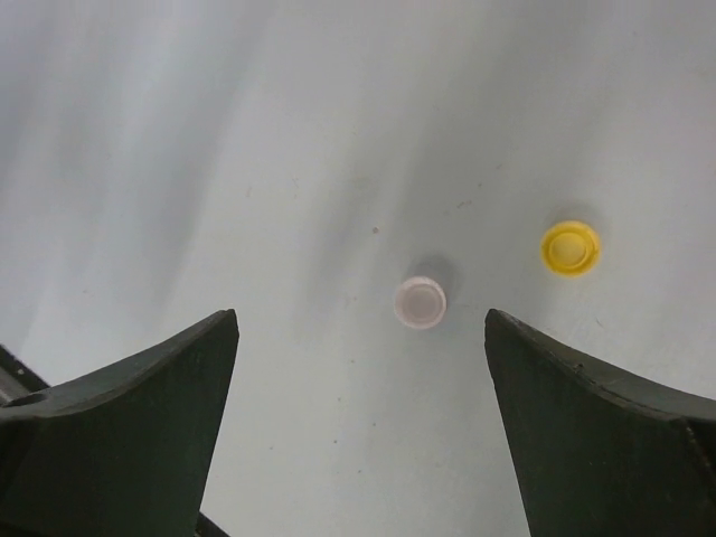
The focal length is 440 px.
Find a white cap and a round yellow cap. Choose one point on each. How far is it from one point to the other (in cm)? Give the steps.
White cap: at (421, 302), depth: about 27.5 cm
Round yellow cap: at (571, 243), depth: about 24.3 cm
Offset in the image plane: about 8.7 cm
Depth offset = 27.5 - 24.3 = 3.2 cm
Straight-line distance = sqrt(offset in the image plane^2 + depth offset^2) = sqrt(8.7^2 + 3.2^2) = 9.3 cm
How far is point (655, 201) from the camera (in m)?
0.233
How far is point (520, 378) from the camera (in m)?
0.117
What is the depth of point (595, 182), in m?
0.244
